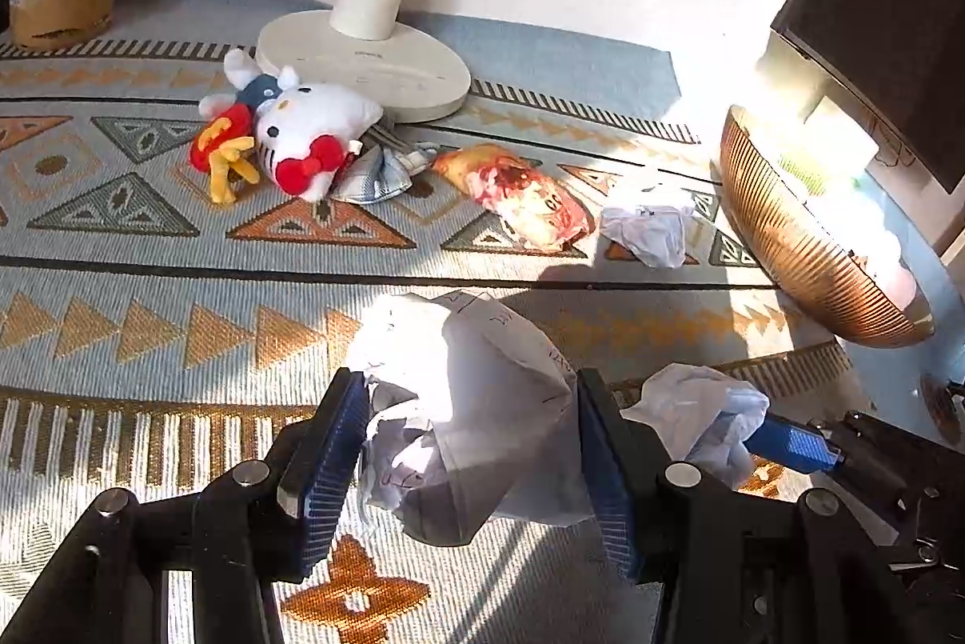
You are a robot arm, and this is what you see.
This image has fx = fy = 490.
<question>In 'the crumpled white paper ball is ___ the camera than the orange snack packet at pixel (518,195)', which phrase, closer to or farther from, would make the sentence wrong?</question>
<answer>farther from</answer>
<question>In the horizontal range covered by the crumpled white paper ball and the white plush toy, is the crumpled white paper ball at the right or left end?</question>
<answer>right</answer>
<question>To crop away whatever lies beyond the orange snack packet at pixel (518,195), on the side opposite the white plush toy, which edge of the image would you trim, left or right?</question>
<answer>right</answer>
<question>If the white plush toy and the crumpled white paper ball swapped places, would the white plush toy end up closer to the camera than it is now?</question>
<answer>yes</answer>
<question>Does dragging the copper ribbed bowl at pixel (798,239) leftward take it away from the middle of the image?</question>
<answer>no</answer>
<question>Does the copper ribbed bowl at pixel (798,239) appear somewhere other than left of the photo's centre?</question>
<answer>yes</answer>
